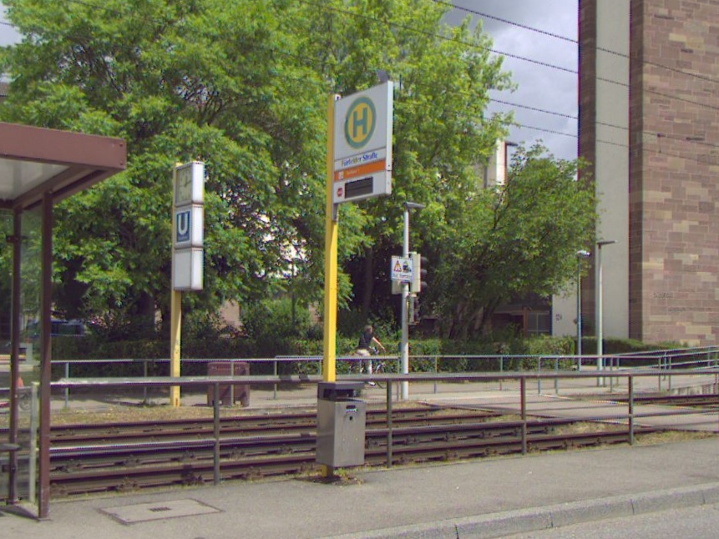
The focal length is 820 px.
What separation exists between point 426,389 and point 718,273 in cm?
2652

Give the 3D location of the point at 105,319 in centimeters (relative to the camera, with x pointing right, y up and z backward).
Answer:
(-632, -116, -1974)

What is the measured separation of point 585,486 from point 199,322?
15505 mm

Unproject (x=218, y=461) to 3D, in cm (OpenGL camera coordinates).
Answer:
(-155, -202, -877)

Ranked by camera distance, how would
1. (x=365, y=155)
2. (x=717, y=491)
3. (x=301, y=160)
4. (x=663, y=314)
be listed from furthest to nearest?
1. (x=663, y=314)
2. (x=301, y=160)
3. (x=717, y=491)
4. (x=365, y=155)

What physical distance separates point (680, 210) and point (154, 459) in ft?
119

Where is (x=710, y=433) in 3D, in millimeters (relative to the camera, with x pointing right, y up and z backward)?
(4382, -2025, -11193)

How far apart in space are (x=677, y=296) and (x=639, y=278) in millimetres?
2277

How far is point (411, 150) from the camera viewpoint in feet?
78.3

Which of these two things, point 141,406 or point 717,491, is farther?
point 141,406

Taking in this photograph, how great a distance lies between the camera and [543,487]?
23.3ft

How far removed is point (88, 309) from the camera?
1987cm

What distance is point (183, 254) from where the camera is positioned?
15124 mm

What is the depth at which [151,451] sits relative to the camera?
32.1 feet

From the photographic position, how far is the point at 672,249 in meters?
39.8

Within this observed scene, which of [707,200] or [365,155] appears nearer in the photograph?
[365,155]

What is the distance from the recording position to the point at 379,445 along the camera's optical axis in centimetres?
1022

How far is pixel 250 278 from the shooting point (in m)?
18.8

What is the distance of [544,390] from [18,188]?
15.9m

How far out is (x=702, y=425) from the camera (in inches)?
508

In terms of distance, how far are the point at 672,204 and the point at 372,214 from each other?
21.0 m

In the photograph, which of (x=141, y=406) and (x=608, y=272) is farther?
(x=608, y=272)

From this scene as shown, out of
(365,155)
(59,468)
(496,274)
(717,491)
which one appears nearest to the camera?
(365,155)
